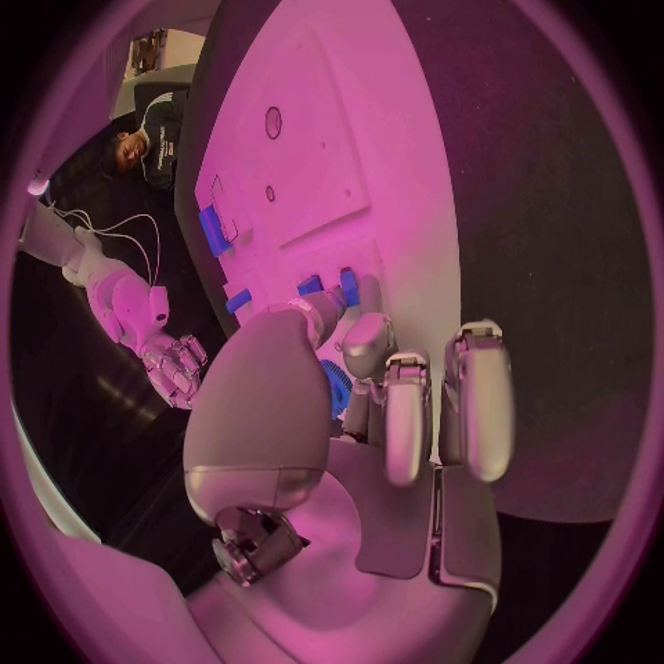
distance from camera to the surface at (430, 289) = 119mm.
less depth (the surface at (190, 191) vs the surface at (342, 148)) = The surface at (342, 148).
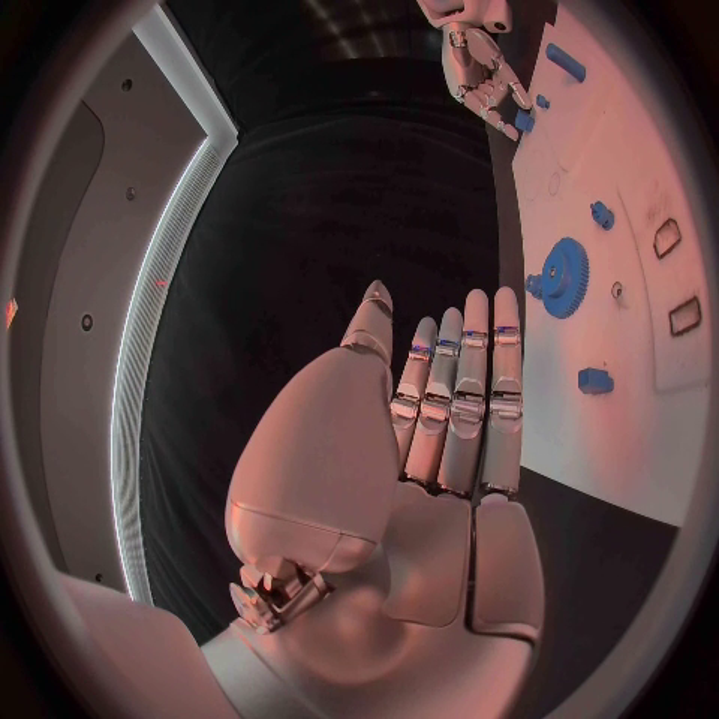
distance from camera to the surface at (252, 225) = 713mm.
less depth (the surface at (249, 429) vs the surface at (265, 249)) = The surface at (249, 429).
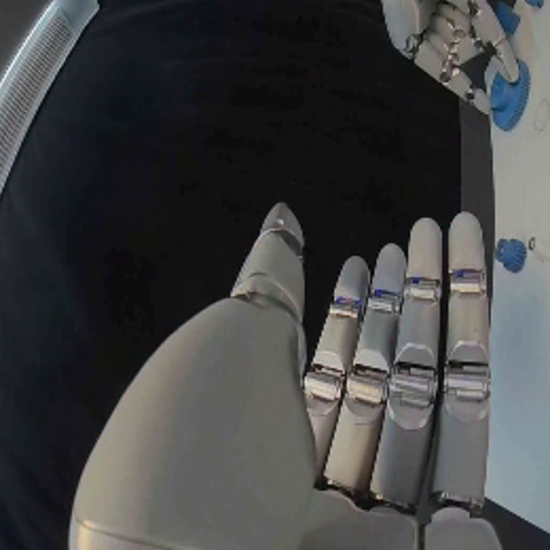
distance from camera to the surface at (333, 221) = 609mm.
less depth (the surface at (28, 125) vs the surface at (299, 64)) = The surface at (299, 64).
